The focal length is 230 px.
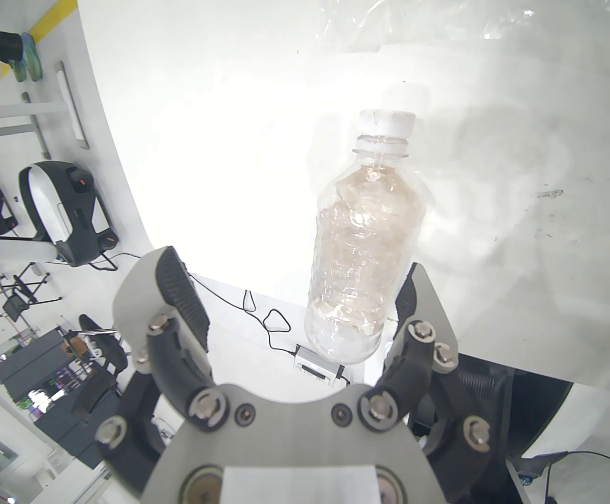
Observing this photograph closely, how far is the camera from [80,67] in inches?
41.42

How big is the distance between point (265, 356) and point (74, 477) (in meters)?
4.827

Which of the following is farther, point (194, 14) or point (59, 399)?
point (59, 399)

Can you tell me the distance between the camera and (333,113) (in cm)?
16.1

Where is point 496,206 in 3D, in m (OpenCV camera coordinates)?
(0.132, -0.031, 0.144)

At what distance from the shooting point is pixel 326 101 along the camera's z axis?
0.159 metres

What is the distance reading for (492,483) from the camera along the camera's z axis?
0.459m

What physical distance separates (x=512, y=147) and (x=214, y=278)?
0.321m

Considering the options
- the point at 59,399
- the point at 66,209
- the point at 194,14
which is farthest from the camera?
the point at 59,399

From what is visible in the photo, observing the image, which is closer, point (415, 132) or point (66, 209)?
point (415, 132)

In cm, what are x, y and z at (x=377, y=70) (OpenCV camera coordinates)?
(5.1, -11.6, 13.8)

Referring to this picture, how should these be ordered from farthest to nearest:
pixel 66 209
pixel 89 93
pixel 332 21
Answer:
pixel 66 209, pixel 89 93, pixel 332 21

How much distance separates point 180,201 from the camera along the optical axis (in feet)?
0.899

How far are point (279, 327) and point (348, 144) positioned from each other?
121.1 cm

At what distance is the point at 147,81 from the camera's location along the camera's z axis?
8.45 inches

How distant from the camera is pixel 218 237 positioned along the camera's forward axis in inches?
10.80

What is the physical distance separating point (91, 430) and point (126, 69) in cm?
539.9

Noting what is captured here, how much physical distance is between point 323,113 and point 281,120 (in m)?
0.035

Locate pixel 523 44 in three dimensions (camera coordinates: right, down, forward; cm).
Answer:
(12.0, -11.2, 10.3)

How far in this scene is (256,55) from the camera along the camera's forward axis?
6.43 inches

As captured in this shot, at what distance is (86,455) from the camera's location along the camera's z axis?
3.386 metres

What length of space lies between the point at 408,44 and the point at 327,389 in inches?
60.10
